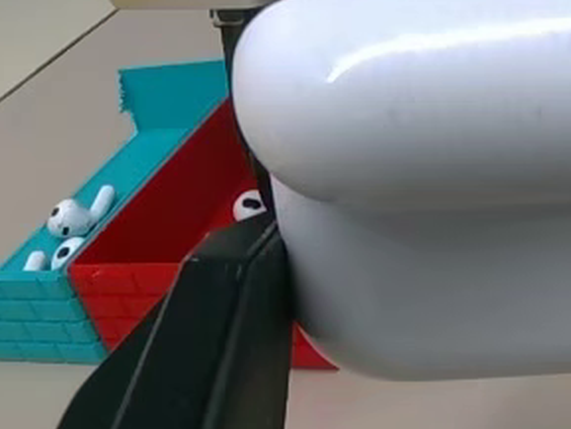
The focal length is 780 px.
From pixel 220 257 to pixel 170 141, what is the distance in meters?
0.268

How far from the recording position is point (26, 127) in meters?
0.418

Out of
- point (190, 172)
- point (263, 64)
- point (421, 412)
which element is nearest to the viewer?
point (263, 64)

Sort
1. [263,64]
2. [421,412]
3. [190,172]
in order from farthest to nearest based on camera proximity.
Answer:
[190,172], [421,412], [263,64]

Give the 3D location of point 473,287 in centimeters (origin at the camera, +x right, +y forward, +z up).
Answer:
(2.1, 8.4, -0.8)

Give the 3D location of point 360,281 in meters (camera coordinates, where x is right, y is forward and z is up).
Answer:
(0.008, 0.085, -0.007)

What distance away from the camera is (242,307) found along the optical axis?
7.7 cm

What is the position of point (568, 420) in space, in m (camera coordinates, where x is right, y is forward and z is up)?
(0.061, 0.163, -0.045)

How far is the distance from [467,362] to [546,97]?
0.125ft

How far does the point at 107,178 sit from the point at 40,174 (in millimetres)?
46

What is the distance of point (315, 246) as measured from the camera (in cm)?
8.5

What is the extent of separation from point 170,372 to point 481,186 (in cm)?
3.1

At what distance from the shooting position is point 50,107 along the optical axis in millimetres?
435

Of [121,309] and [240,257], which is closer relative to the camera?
[240,257]

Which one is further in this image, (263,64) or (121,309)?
(121,309)

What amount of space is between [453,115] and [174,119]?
0.975ft

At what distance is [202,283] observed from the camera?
0.259 feet

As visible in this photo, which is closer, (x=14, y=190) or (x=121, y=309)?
(x=121, y=309)

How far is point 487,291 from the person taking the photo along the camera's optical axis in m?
0.084

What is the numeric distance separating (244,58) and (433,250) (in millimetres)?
28

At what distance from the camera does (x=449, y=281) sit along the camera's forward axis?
0.083 metres

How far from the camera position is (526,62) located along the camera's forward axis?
2.50 inches

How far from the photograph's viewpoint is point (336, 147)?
0.068 metres
